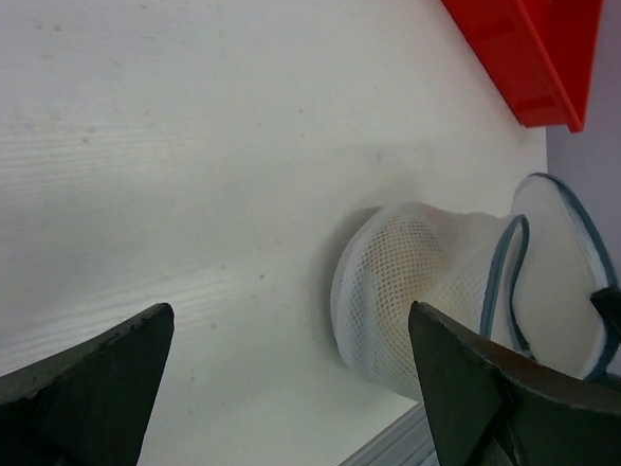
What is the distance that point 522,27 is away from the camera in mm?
446

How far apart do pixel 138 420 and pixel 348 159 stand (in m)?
0.287

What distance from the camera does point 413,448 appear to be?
433mm

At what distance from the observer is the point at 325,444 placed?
1.156 feet

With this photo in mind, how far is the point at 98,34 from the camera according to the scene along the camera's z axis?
8.99 inches

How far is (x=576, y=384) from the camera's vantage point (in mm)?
74

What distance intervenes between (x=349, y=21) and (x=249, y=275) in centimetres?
23.9

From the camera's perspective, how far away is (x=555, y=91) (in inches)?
20.16

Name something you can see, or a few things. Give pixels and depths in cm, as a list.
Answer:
- bag (418, 286): 30.4 cm

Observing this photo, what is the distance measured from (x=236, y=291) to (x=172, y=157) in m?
0.100

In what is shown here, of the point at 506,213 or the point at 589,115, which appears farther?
the point at 589,115

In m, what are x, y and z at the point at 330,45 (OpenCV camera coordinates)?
(0.017, -0.158, 0.347)

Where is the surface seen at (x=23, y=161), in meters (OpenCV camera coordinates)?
(-0.143, -0.036, 0.207)

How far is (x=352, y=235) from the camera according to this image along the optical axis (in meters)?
0.369

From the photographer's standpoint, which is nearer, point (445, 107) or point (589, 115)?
point (445, 107)

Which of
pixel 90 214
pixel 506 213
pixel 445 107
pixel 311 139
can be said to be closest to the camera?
pixel 90 214

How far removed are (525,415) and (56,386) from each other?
85 mm

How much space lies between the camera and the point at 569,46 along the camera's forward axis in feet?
2.074
